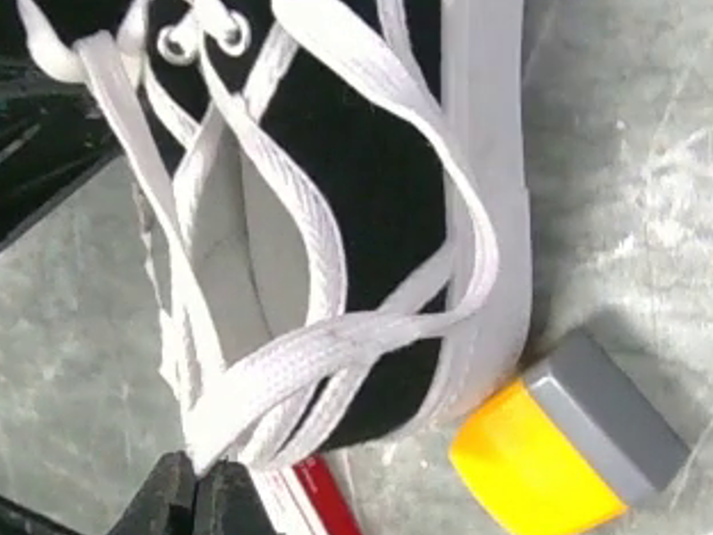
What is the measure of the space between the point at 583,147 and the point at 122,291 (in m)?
0.197

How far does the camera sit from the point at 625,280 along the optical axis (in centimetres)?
25.5

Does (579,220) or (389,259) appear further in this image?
(579,220)

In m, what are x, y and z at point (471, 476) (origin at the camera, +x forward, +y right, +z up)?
(0.280, 0.032, -0.059)

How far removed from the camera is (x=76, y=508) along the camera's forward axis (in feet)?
1.531

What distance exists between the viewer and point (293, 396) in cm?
20.6

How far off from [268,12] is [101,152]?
0.083 m

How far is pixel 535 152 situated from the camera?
0.841ft

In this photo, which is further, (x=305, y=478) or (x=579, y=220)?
(x=305, y=478)

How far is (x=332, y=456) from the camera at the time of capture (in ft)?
1.122

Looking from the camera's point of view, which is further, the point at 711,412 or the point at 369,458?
the point at 369,458

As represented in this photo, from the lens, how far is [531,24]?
0.244 m

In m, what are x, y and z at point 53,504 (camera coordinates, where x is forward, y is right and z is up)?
(0.480, -0.153, -0.119)

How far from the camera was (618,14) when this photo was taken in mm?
232

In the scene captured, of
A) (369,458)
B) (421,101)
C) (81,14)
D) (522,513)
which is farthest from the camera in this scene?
(369,458)

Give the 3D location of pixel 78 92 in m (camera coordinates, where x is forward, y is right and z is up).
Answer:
(0.241, -0.068, 0.043)

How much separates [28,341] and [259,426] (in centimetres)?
25.6

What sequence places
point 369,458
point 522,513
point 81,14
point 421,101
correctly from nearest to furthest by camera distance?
1. point 421,101
2. point 81,14
3. point 522,513
4. point 369,458

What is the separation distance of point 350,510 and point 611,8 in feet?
0.629

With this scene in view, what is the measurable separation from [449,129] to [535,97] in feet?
0.155

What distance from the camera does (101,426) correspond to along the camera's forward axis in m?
0.423

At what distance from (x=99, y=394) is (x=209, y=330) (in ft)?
0.690

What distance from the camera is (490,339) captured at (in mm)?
250
